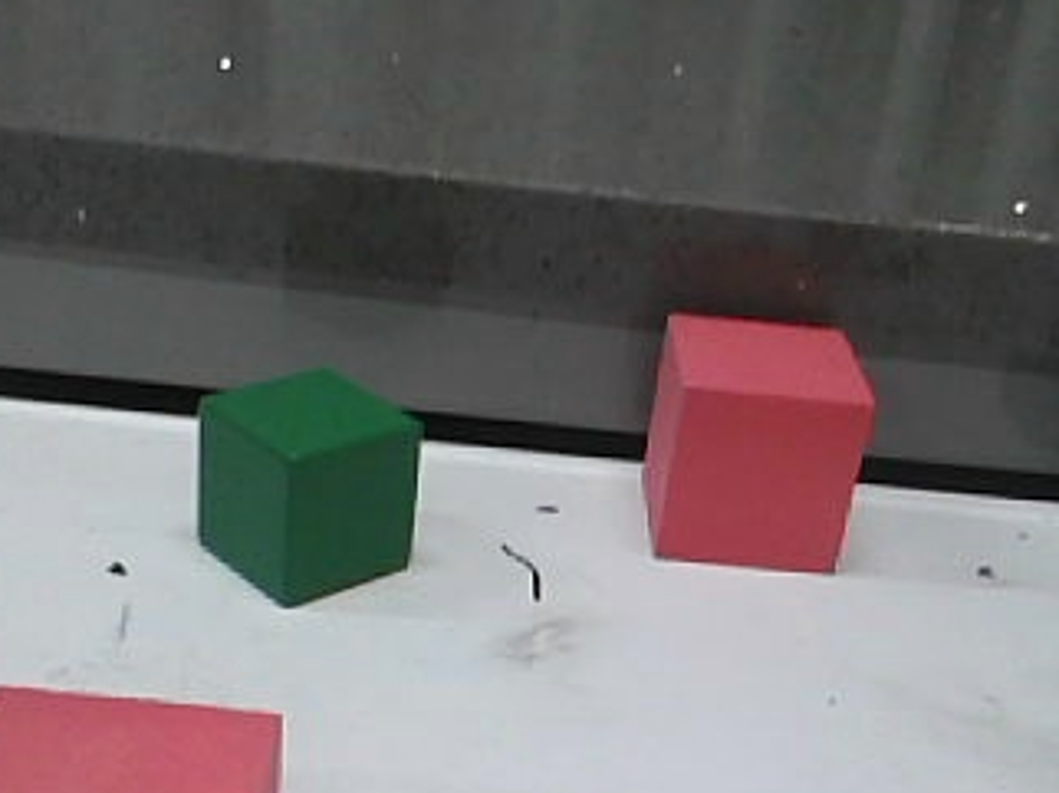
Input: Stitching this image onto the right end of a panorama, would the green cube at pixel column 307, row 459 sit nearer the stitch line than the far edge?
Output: Yes
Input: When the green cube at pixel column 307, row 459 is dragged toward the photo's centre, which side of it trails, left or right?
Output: Left
